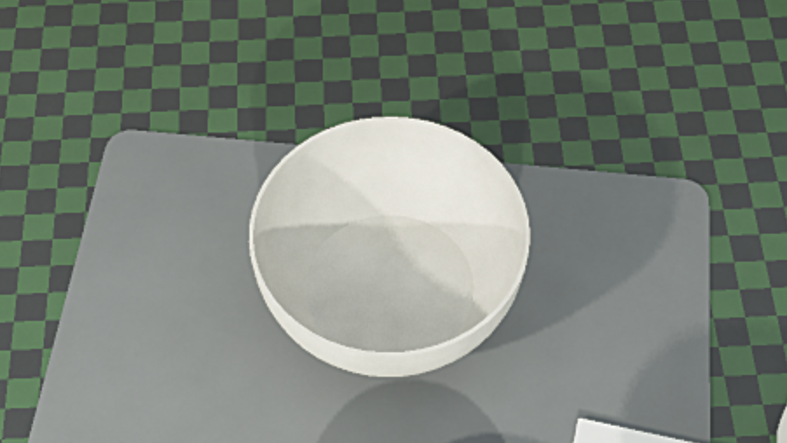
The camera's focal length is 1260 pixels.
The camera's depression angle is 58°.
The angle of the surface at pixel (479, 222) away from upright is 34°.
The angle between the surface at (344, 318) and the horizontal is 0°.
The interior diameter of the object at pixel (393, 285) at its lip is 12 cm.
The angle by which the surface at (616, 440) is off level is 0°.
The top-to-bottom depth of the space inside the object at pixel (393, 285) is 5 cm.
